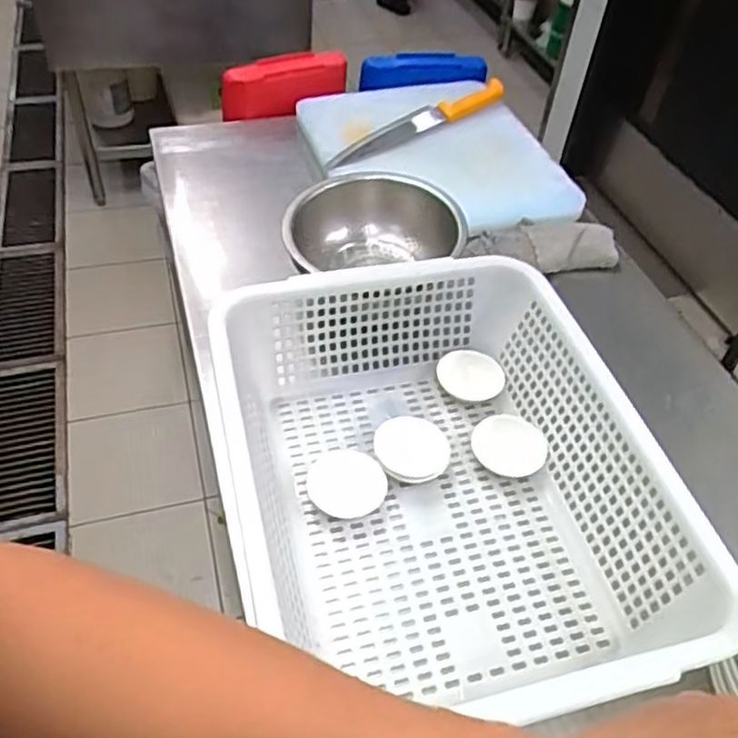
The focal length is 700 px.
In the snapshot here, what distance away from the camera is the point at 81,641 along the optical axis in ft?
0.89

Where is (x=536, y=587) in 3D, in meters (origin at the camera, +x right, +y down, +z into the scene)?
(0.149, 0.194, 0.619)

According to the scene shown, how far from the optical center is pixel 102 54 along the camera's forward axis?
2022 mm

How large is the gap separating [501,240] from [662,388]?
0.28 meters

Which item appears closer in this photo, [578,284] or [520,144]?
[578,284]

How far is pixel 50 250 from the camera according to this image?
216.9cm

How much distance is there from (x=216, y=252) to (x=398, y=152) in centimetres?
32.3

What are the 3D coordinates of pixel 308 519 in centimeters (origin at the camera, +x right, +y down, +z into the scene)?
(-5.7, 14.2, 65.7)

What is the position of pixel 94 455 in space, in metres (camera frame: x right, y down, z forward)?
(-0.678, 0.214, 1.722)

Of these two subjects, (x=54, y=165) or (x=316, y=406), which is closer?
(x=316, y=406)

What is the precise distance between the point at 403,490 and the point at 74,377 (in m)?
1.48

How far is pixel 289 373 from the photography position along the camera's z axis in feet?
2.42

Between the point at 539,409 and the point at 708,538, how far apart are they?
0.22m

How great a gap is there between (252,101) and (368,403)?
25.72 inches

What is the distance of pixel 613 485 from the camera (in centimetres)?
62.5

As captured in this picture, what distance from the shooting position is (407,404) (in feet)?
2.44

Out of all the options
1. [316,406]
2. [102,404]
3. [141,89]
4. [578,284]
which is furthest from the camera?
[141,89]

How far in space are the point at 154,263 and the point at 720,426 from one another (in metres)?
1.76

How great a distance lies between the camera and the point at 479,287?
737 millimetres

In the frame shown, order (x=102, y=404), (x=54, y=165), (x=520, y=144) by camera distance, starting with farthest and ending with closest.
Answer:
(x=54, y=165), (x=102, y=404), (x=520, y=144)

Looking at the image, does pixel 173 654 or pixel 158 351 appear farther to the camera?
pixel 158 351

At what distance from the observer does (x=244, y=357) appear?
71.2cm

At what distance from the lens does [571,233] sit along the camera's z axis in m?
0.93
